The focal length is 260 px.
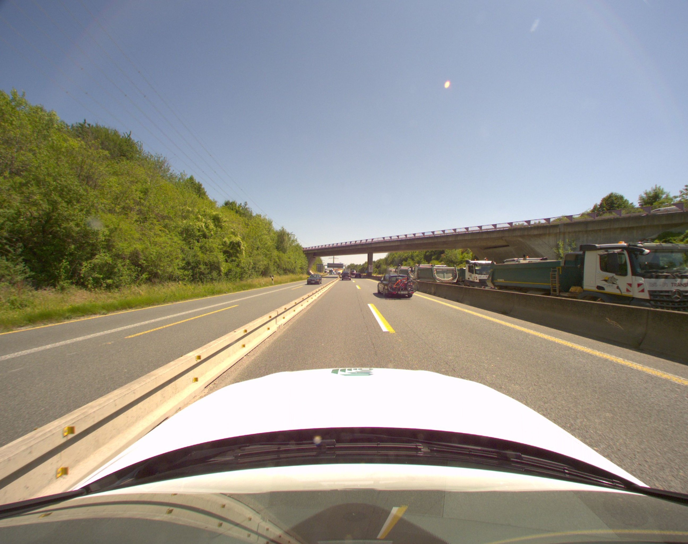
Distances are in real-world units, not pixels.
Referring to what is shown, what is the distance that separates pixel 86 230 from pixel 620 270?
21912mm

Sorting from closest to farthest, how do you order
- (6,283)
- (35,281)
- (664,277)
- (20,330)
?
(20,330), (664,277), (6,283), (35,281)

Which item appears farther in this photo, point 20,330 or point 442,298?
point 442,298

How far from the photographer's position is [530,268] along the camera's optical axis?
13111 millimetres

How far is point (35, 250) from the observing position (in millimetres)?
11226

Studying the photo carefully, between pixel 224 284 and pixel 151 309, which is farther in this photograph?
pixel 224 284

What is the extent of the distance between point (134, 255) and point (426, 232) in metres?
48.4

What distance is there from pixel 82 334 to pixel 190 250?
16.7m

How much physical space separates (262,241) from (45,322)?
118 feet

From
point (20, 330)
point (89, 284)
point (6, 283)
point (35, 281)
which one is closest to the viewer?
point (20, 330)

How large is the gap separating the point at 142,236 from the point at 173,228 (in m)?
4.29

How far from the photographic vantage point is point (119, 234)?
15150mm

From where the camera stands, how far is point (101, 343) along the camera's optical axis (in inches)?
226

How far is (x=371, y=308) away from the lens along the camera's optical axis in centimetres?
1084

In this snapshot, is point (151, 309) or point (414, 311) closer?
point (414, 311)

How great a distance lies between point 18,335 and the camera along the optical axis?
6585 mm

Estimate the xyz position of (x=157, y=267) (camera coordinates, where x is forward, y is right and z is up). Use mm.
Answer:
(17235, -12829, 166)

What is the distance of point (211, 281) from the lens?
2334cm

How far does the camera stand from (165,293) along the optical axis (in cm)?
1628

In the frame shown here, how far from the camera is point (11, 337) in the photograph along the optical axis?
628 centimetres

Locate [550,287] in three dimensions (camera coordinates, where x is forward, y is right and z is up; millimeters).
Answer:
(11762, 9225, -741)

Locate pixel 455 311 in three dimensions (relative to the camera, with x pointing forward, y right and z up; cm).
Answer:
(983, 408, -155)

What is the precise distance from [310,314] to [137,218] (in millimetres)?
17416
